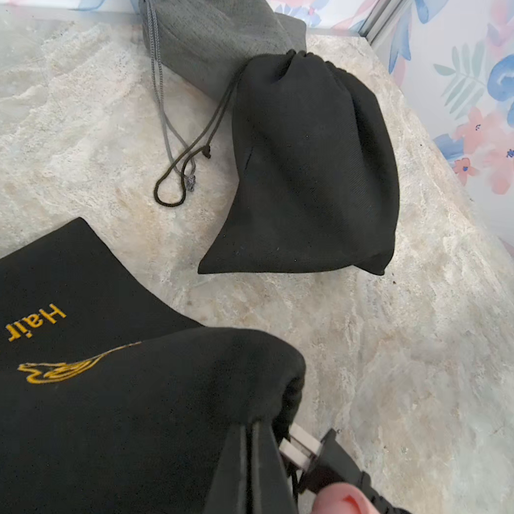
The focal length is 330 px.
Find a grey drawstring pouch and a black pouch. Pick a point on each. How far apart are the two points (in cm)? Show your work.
Grey drawstring pouch: at (211, 23), depth ≈ 31.6 cm
Black pouch: at (312, 217), depth ≈ 27.3 cm
Difference in the image plane ≈ 20.0 cm
Depth difference = 31.6 - 27.3 = 4.3 cm
Distance = sqrt(difference in the image plane^2 + depth difference^2) = sqrt(20.0^2 + 4.3^2) = 20.5 cm
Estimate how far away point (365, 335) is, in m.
0.349
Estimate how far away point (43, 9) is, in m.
0.361
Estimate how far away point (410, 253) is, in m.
0.431
